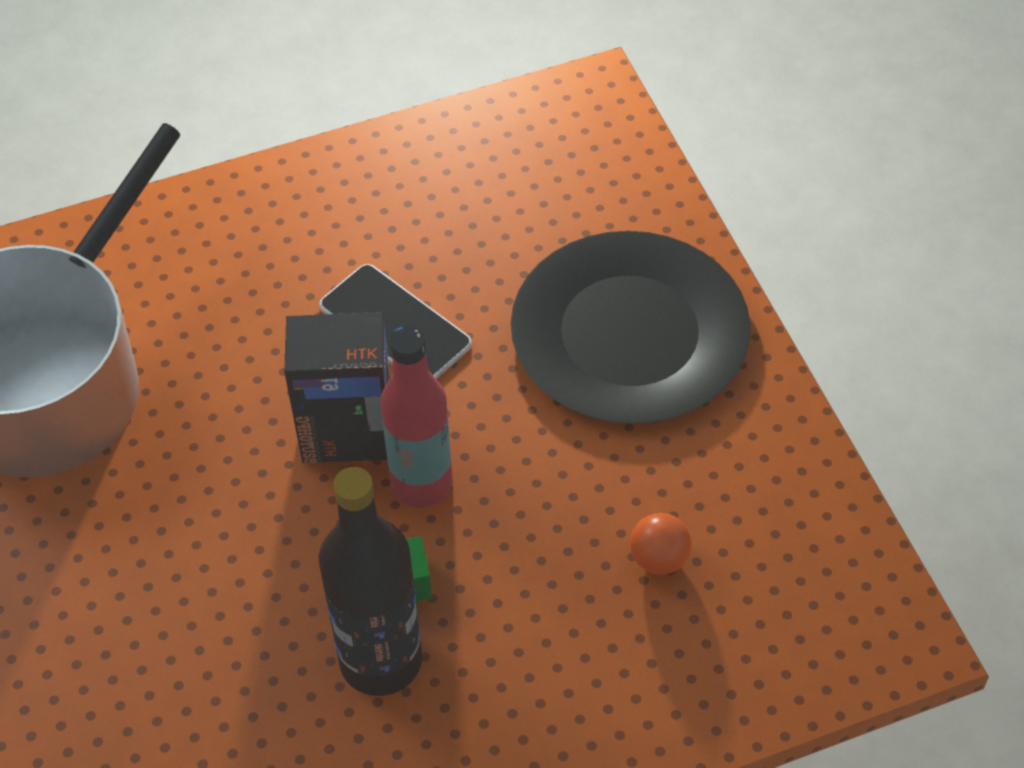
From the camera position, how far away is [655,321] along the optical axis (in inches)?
75.15

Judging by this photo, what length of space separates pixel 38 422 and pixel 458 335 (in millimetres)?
425

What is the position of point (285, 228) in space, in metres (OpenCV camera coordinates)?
(-0.241, -0.166, 1.991)

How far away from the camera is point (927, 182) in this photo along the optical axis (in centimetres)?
285.6

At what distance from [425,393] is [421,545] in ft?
0.494

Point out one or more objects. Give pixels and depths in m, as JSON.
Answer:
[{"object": "plate", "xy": [630, 326], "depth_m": 1.906}, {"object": "ball", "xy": [660, 543], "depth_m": 1.703}]

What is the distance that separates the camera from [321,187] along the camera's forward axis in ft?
6.639

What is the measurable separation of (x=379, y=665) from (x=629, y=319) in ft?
1.579

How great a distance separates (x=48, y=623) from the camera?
5.661 ft

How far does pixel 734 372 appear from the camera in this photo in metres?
1.858

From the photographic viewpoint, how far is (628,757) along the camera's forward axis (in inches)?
64.63

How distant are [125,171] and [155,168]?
3.456 ft

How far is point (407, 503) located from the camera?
1.791 metres

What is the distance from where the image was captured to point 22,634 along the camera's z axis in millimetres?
1719

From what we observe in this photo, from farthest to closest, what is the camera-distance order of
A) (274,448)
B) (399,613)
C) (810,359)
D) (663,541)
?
(810,359) → (274,448) → (663,541) → (399,613)

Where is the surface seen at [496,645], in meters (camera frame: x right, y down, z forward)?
(-0.014, 0.239, 1.706)

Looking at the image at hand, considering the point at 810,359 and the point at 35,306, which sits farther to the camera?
the point at 810,359
